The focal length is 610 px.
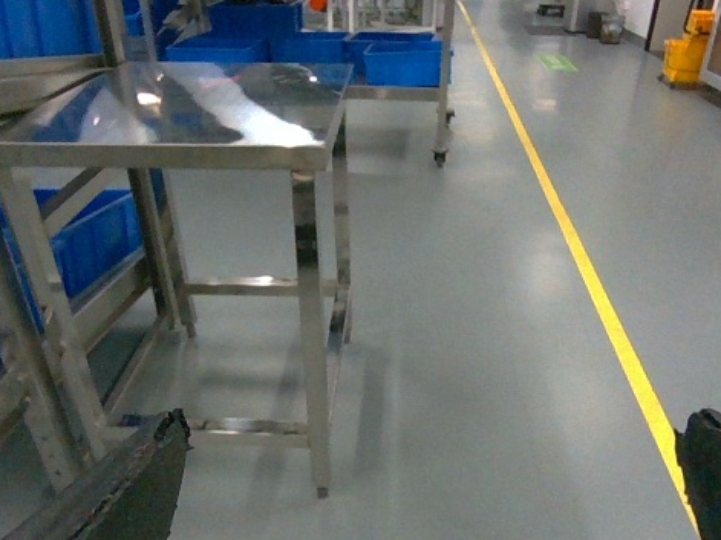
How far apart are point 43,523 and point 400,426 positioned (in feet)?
4.822

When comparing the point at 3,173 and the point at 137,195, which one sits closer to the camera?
the point at 3,173

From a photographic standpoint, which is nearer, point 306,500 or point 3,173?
point 3,173

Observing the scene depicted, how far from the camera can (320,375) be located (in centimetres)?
113.0

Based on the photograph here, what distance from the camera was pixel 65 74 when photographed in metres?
1.243

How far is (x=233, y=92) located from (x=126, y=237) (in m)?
0.718

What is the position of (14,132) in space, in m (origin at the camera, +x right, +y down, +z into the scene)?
(-0.546, -0.217, 0.984)

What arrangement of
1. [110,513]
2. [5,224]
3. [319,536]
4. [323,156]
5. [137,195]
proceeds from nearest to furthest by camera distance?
[110,513], [323,156], [5,224], [319,536], [137,195]

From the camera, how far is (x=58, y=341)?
112.4 centimetres

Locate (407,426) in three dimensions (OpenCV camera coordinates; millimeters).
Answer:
(114, 384, 1493)

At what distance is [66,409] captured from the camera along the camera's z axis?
1.260m

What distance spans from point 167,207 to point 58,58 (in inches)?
17.21

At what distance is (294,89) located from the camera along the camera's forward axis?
1224 millimetres

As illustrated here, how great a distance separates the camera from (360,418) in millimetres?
1517

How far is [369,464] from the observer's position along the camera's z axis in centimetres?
138.6

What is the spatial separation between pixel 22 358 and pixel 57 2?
0.773 meters

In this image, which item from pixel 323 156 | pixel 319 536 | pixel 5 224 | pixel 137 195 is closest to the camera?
pixel 323 156

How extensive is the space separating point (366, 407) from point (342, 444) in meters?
0.140

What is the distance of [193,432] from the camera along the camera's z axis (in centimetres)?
121.2

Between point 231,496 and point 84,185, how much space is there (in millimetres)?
704

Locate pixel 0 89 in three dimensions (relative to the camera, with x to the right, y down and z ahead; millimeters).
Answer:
(-595, -298, 1034)

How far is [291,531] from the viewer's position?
1227 millimetres
